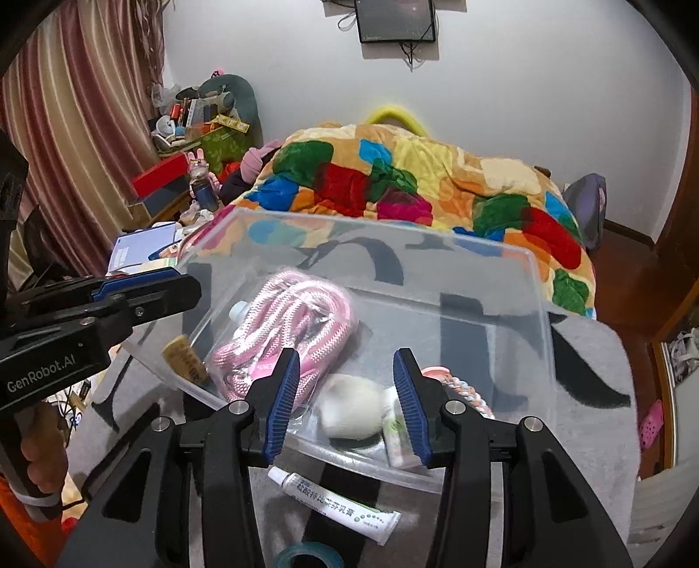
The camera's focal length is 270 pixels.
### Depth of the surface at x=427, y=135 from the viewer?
1.329 m.

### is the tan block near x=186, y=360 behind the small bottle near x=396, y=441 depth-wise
Yes.

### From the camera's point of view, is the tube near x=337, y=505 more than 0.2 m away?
No.

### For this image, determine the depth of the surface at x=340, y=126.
0.783 m.

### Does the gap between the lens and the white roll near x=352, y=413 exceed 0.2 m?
No.

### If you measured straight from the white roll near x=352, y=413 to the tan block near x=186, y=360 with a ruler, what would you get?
0.133 m.

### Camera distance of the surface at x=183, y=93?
1.261 m.

